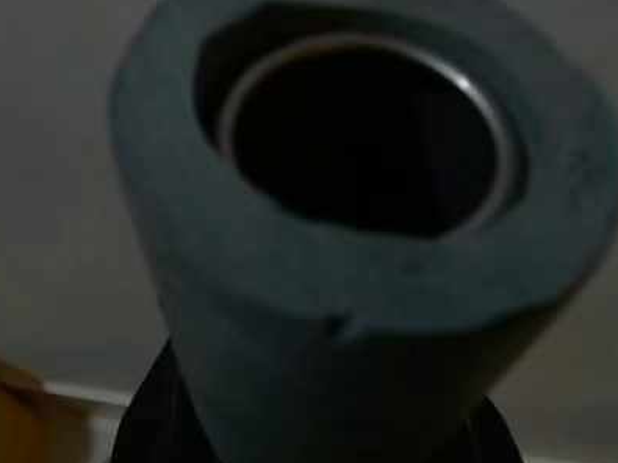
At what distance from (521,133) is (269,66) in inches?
0.92

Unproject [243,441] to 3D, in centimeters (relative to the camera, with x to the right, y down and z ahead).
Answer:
(-0.6, 1.9, 5.9)

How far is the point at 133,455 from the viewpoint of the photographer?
0.07 metres

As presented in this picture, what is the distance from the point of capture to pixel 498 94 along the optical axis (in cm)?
5.9

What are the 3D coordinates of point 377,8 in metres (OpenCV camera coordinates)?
(0.006, -0.020, 0.059)

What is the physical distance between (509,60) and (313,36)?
1.8 cm

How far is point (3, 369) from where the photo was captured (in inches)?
27.27

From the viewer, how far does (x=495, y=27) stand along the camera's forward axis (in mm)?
61

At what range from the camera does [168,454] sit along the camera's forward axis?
0.06 metres

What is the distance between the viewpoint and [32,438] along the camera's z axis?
2.531 feet

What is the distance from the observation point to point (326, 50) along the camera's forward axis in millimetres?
60

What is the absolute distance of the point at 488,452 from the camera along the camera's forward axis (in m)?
0.07

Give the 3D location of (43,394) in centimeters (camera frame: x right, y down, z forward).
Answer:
(-32.0, 19.7, 74.7)

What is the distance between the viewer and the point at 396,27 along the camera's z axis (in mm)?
59
